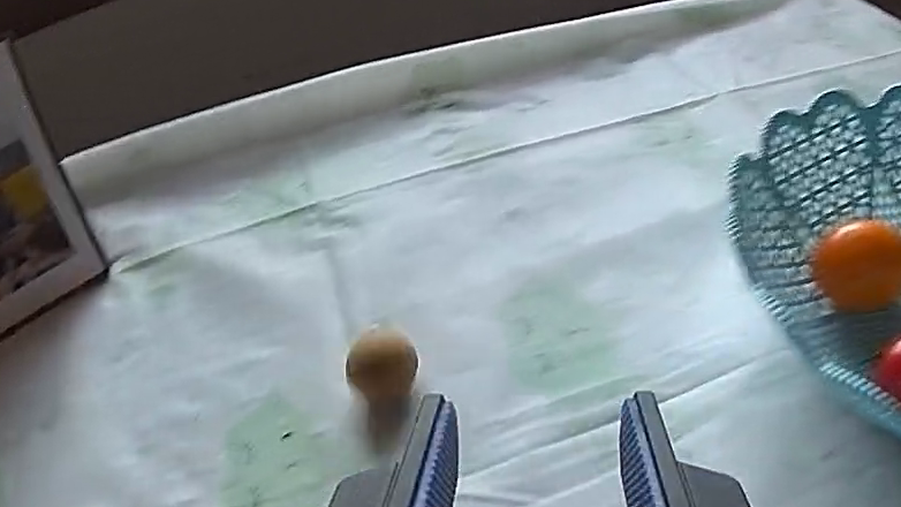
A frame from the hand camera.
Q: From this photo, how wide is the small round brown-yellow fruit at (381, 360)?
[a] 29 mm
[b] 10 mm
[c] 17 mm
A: [a] 29 mm
